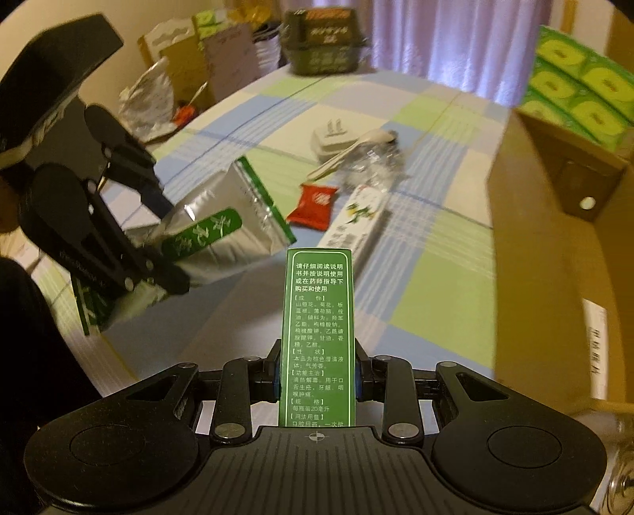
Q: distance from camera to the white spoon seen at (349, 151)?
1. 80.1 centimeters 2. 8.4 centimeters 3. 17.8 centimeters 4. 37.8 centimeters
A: 4.
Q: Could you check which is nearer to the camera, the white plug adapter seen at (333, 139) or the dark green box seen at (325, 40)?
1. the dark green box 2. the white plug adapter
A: 2.
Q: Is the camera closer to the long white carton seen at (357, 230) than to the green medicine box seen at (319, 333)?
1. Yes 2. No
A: 2.
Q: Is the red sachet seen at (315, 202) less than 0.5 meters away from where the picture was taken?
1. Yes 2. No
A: 1.
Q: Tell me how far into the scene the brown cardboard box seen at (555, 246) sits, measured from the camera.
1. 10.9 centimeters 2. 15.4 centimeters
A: 2.
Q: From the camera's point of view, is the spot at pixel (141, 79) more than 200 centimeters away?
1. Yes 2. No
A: 2.
